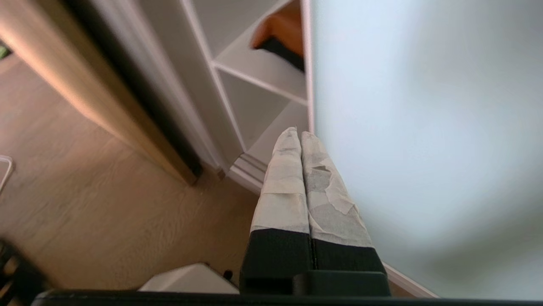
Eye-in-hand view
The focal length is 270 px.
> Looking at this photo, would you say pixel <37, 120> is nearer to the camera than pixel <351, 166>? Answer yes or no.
no
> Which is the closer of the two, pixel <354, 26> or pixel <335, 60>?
pixel <354, 26>
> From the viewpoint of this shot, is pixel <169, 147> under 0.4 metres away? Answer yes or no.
no
